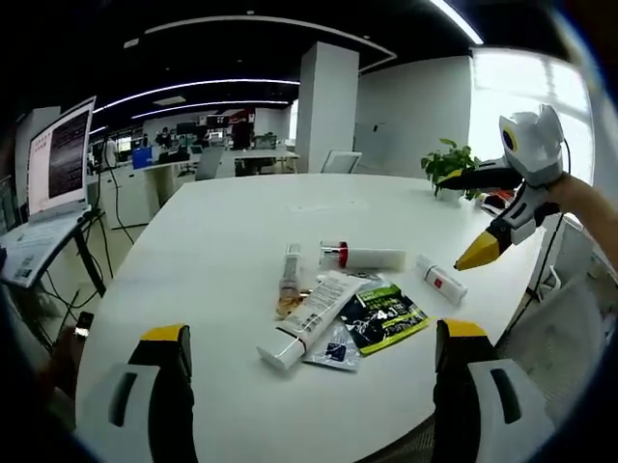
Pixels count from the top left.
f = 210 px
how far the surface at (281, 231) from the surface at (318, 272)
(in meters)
0.174 m
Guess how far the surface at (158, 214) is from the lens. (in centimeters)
53.2 cm
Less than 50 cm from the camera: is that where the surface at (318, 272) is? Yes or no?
yes
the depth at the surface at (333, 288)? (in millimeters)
279 mm
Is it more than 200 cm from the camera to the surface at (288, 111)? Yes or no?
yes
